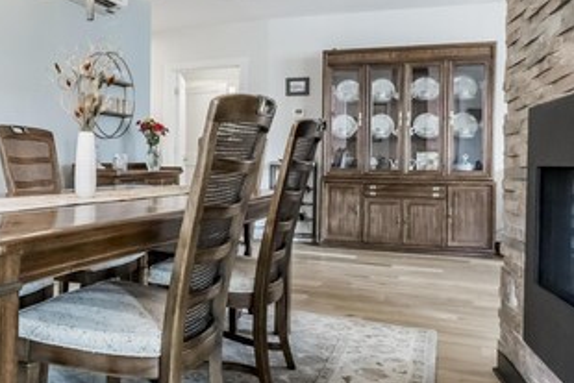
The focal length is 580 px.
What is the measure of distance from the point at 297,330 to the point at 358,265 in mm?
2103

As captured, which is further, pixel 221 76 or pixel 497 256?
pixel 221 76

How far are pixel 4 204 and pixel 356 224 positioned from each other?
15.3 feet

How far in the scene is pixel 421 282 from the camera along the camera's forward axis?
15.1ft

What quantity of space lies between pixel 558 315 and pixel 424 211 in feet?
13.0

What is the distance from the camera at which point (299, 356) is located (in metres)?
2.73

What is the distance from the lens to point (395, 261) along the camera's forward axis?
17.8ft

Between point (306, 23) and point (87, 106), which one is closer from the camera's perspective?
point (87, 106)

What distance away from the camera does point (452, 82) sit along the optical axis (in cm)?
596

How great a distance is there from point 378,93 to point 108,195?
4.32 metres

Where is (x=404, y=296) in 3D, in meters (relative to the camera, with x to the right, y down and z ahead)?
(0.73, 0.69, 4.08)

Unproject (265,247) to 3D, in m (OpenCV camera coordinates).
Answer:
(-0.09, 0.20, 2.12)

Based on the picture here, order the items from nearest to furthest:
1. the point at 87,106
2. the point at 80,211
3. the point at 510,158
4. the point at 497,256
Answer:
the point at 80,211
the point at 87,106
the point at 510,158
the point at 497,256

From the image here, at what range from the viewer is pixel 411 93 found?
19.8ft

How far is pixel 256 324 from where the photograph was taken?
2.15 metres

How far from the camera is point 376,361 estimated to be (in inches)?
107

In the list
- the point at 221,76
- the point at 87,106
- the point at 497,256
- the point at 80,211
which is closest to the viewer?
the point at 80,211

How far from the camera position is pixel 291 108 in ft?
21.8

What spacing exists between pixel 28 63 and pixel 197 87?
3678 mm

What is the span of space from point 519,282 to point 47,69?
3.32 metres

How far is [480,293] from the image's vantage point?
4311 mm

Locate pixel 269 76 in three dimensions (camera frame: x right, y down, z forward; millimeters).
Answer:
(-225, -1318, 6657)

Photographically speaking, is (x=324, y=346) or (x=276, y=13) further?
(x=276, y=13)
